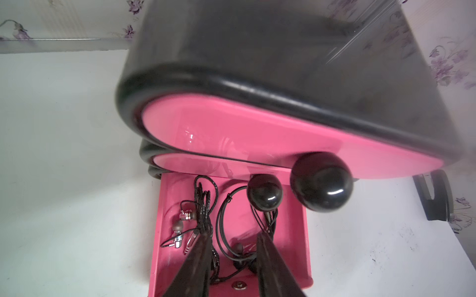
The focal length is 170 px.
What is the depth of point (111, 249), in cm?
16.8
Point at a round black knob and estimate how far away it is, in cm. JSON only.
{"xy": [321, 176], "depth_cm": 7.8}
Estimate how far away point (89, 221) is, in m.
0.169
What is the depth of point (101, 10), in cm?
21.8
